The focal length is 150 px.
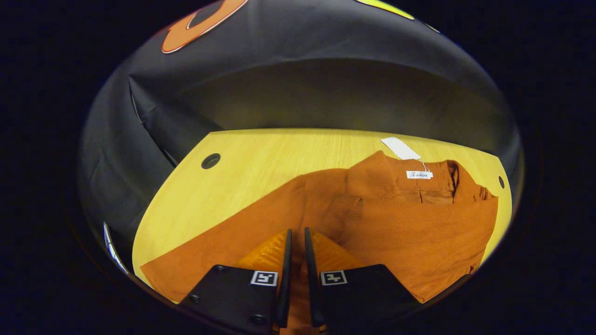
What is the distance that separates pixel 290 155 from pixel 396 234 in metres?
0.238

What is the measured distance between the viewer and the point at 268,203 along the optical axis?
0.208 meters

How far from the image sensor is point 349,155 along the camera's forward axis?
0.880ft

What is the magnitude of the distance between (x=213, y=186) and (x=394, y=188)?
12.23 inches

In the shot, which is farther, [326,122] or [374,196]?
[326,122]

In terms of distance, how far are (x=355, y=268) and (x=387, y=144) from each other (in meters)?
0.290

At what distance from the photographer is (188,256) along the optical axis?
14.2cm

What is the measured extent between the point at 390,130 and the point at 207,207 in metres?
0.416

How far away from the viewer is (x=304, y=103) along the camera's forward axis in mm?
270

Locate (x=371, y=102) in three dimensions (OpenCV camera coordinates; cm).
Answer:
(13.7, -14.7, 23.0)

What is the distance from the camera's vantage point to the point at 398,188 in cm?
18.6

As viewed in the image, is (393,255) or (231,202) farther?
(231,202)

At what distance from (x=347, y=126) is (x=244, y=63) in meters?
0.262

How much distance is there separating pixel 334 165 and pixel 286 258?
0.652 ft

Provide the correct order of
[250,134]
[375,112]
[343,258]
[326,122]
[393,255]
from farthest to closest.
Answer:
[250,134]
[326,122]
[375,112]
[393,255]
[343,258]

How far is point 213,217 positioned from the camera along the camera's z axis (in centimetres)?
20.3

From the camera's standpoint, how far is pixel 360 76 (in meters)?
0.182

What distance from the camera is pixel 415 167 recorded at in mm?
211

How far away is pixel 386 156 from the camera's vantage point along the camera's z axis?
0.785 feet

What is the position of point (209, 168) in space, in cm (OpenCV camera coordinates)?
(-20.0, -0.7, 29.5)

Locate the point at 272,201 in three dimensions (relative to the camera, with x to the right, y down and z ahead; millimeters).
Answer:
(-38, 49, 210)

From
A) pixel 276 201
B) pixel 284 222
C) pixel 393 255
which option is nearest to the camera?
pixel 393 255

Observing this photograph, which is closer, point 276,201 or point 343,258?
point 343,258
